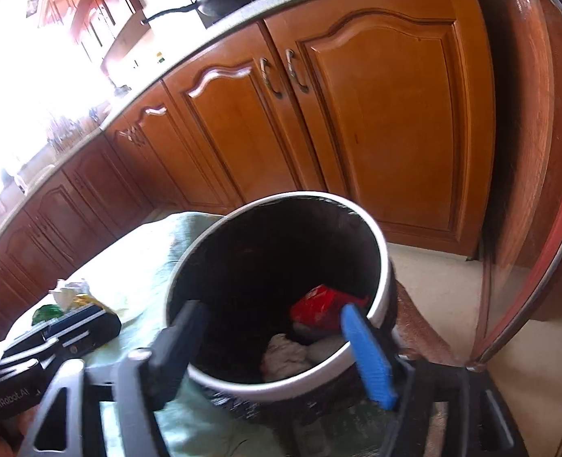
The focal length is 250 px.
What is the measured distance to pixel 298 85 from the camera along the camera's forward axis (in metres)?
0.511

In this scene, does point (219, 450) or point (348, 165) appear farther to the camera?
point (348, 165)

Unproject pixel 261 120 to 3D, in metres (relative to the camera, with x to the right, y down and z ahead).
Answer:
(-0.053, -0.298, 0.644)

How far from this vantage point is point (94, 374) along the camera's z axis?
0.191 ft

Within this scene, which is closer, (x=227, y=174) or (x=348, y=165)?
(x=348, y=165)

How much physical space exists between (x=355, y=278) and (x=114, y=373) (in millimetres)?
240

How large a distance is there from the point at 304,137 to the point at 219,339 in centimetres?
53.4

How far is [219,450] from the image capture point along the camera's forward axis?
129 mm

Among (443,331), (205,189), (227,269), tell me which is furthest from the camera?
(205,189)

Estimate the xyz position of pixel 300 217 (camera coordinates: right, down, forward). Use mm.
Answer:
(21, -11, 272)

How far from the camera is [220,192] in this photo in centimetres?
103.0

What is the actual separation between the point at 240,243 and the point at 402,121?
0.431m

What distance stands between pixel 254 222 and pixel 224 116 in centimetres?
54.8

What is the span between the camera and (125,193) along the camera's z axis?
1.417 m

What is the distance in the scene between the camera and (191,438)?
0.424 ft

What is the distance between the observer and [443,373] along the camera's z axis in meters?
0.064

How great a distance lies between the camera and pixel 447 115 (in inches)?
15.17

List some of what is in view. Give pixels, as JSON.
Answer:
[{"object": "red wrapper", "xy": [319, 304]}]
